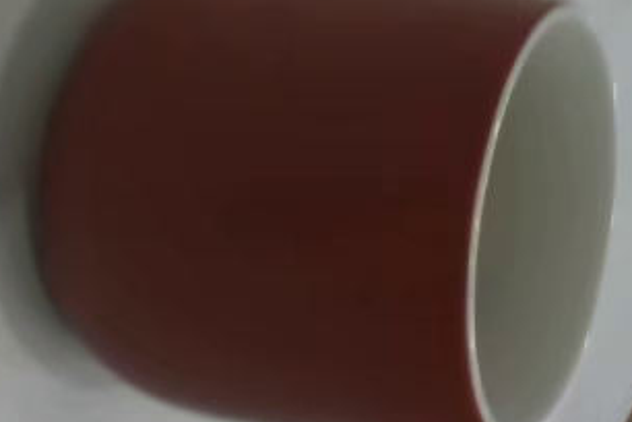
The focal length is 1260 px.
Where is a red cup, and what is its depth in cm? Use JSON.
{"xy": [325, 193], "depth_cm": 20.0}
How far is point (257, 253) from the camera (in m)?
0.21
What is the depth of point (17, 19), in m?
0.23
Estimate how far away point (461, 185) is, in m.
0.19
